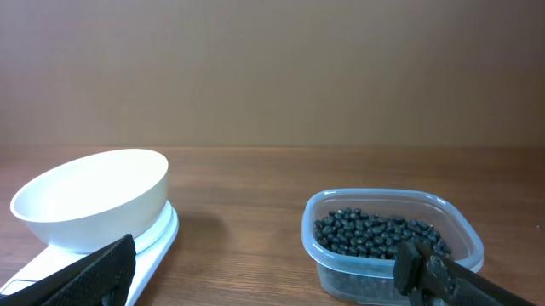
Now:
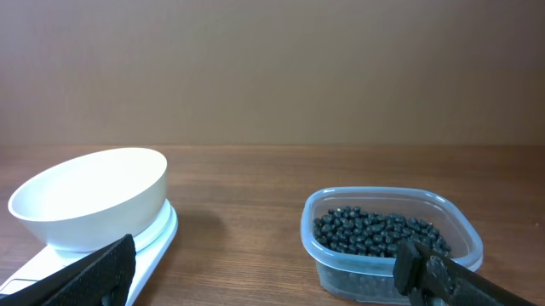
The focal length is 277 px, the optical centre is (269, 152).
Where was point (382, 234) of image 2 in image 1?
[383, 236]
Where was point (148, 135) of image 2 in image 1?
[149, 136]
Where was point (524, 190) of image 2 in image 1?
[525, 193]
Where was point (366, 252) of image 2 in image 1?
[367, 254]
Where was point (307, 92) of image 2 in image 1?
[308, 94]
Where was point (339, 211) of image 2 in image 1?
[340, 213]
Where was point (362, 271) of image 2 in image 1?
[362, 273]
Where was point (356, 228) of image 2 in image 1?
[356, 230]
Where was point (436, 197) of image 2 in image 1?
[437, 199]
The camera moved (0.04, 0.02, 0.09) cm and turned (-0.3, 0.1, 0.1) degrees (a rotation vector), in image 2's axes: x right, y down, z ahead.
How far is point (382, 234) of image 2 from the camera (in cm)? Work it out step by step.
In image 1: (383, 236)
Lens distortion: small
Corrected for the turn = (383, 236) rotated by (0.3, -0.1, -0.1) degrees = (382, 234)
Shift in x = 382 - 382 = 0 px, too small to triangulate
Estimated depth ≈ 28.4 cm
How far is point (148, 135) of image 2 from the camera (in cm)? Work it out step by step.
In image 1: (149, 136)
Lens distortion: small
Corrected for the turn = (149, 136) rotated by (0.3, -0.1, -0.1) degrees = (148, 135)
Shift in x = 148 - 148 = 0 px, too small to triangulate
Estimated depth ≈ 68.7 cm
